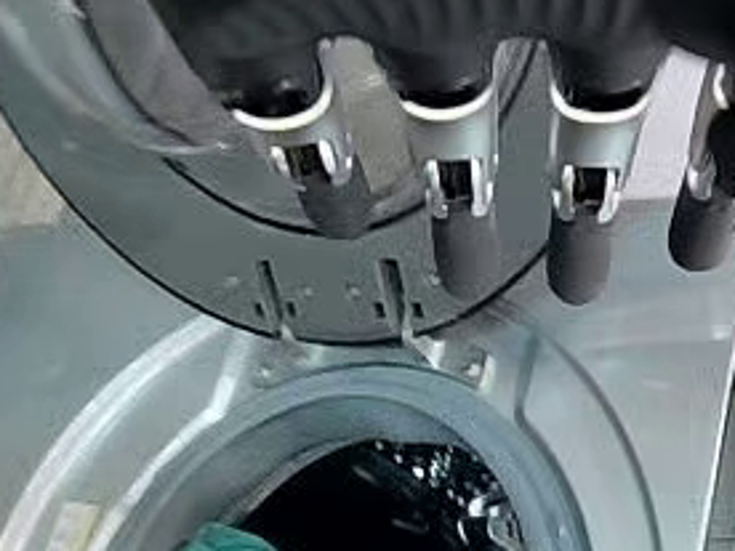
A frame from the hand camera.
please estimate depth for the spot at pixel (x=201, y=169)
I need it in cm. Reply in plain English.
=> The depth of the spot at pixel (x=201, y=169) is 48.0 cm.
What distance separates the spot at pixel (x=584, y=216) from the camera, in cm? Reply in plain English.
=> The spot at pixel (x=584, y=216) has a depth from the camera of 15.9 cm.
From where this photo was taken, how far away is the spot at pixel (x=259, y=464), in cm? Reply in plain English.
=> The distance from the camera to the spot at pixel (x=259, y=464) is 54.8 cm.
If I'm looking through this camera, how far away is the spot at pixel (x=653, y=464), in cm? Reply in plain English.
=> The spot at pixel (x=653, y=464) has a depth from the camera of 38.7 cm.
Who's closer to the camera, the spot at pixel (x=185, y=536) or the spot at pixel (x=462, y=222)? Reply in plain English.
=> Of the spot at pixel (x=185, y=536) and the spot at pixel (x=462, y=222), nearest the camera position is the spot at pixel (x=462, y=222).
